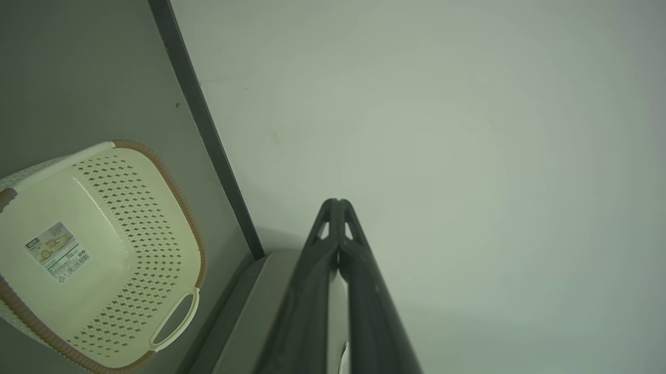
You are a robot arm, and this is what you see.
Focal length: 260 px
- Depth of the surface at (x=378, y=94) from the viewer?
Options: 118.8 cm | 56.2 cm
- 56.2 cm
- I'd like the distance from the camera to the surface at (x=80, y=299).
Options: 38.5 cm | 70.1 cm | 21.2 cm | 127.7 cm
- 38.5 cm
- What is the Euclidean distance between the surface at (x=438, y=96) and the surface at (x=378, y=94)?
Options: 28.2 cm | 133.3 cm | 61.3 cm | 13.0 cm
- 13.0 cm
